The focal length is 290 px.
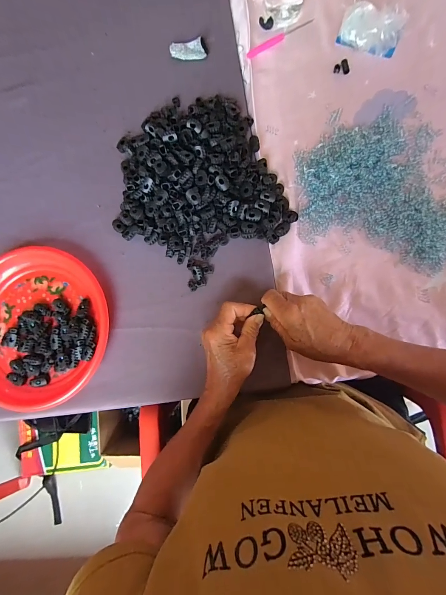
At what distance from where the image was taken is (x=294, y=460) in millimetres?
259

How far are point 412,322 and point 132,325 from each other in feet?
1.266

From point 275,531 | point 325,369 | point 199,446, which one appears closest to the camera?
point 275,531

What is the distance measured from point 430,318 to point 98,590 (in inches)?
17.86

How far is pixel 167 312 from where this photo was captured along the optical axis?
1.372 feet

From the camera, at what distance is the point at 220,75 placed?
17.49 inches

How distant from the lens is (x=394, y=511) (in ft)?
0.642

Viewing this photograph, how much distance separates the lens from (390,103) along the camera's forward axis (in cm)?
41.1

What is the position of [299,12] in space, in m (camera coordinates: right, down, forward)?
(0.119, -0.443, 0.447)

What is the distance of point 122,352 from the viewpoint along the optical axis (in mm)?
416

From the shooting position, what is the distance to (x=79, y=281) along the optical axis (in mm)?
422

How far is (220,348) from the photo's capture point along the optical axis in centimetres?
32.9

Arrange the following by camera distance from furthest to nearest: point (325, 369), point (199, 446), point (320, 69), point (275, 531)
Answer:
1. point (320, 69)
2. point (325, 369)
3. point (199, 446)
4. point (275, 531)

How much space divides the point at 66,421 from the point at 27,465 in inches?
8.75

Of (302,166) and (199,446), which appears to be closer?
(199,446)

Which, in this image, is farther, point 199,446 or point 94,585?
point 199,446

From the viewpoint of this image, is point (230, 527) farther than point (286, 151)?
No

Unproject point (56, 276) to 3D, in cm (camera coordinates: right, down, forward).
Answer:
(-25.4, -3.1, 43.9)

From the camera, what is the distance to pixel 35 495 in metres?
0.939

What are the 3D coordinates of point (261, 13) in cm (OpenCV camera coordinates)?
(6.0, -43.7, 44.2)

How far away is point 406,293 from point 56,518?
1.263 m

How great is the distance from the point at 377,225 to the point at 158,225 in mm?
301

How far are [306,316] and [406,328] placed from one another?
0.164m
